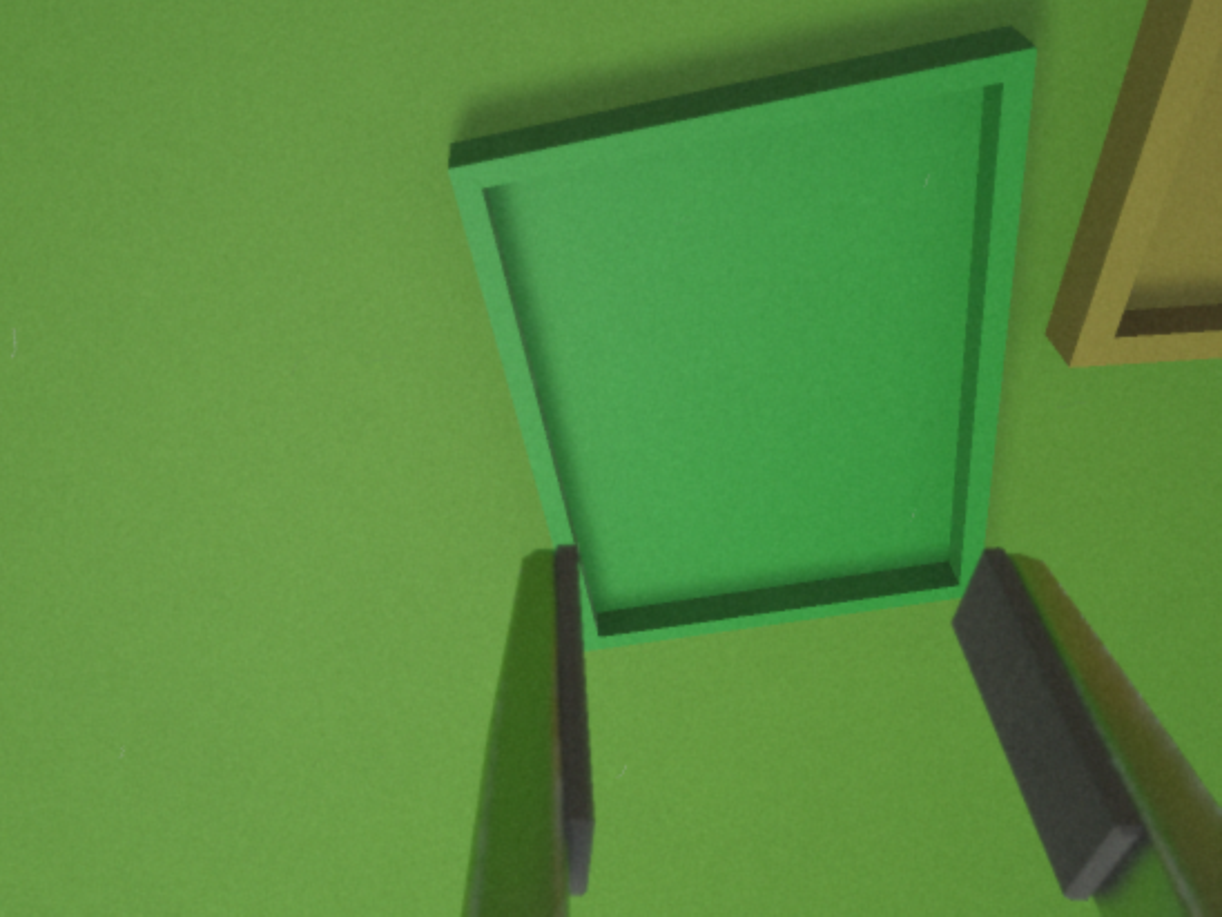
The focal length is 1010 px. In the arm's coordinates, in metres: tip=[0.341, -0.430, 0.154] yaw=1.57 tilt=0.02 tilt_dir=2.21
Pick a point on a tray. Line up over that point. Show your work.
Tray: pixel (761, 333)
Where the gripper would land: (630, 78)
Offset right in the image ~ 0.035 m
Offset up in the image ~ -0.059 m
Image right, in the arm's axes = (cos(yaw), sin(yaw)) = (cos(1.57), sin(1.57)) = (0.001, 1.000)
Image up, in the arm's axes = (-sin(yaw), cos(yaw)) = (-1.000, 0.001)
Move = offset right * image right + offset up * image up = 0.035 * (0.001, 1.000) + (-0.059) * (-1.000, 0.001) = (0.059, 0.035) m
New position = tip + move = (0.341, -0.430) + (0.059, 0.035) = (0.400, -0.395) m
Distance to move = sqrt(0.059**2 + 0.035**2) = 0.069 m
Lined up before moving (within 0.02 m)? 0.069 >= 0.02, so no
